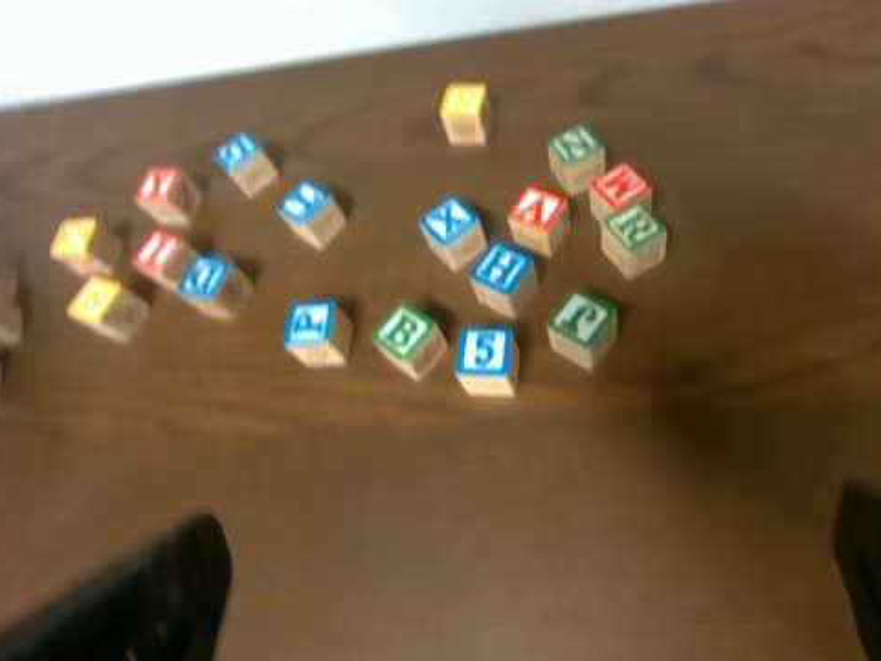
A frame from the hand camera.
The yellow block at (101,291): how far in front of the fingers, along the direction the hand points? 307 mm from the fingertips.
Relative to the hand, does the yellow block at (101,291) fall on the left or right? Left, judging by the image.
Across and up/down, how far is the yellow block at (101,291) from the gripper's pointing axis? Move 286 mm to the left and 75 mm down.
